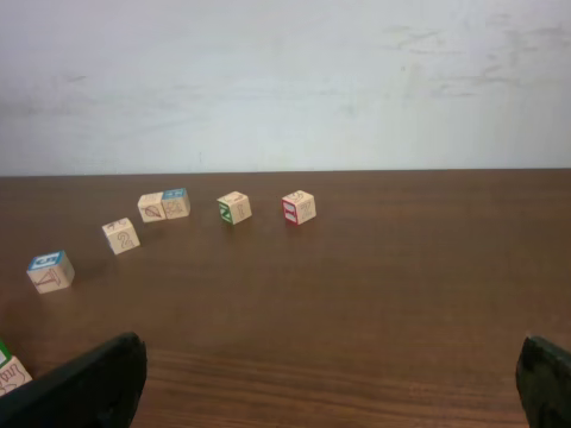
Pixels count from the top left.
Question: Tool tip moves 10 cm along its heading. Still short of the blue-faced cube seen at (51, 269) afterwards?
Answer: Yes.

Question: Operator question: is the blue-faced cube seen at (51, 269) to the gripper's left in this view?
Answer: Yes.

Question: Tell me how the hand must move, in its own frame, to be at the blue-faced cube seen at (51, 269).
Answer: Left 29.4 cm, down 15.0 cm, forward 26.7 cm.

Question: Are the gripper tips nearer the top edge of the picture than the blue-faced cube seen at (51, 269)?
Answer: No.

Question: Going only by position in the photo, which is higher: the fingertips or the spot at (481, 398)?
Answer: The fingertips.

